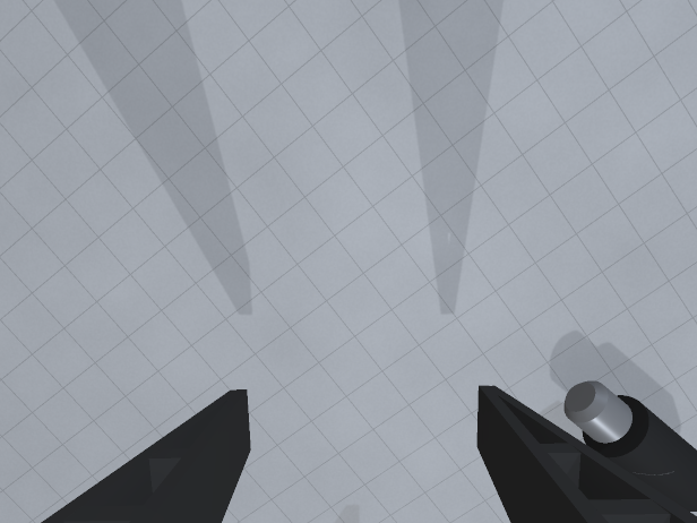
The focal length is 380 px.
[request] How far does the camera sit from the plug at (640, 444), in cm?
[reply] 10.2
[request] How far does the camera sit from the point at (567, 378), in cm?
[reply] 12.1
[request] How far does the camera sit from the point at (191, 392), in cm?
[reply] 12.7
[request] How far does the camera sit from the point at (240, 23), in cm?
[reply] 11.0
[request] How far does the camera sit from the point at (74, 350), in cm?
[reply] 12.7
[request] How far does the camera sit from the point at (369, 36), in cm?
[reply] 10.9
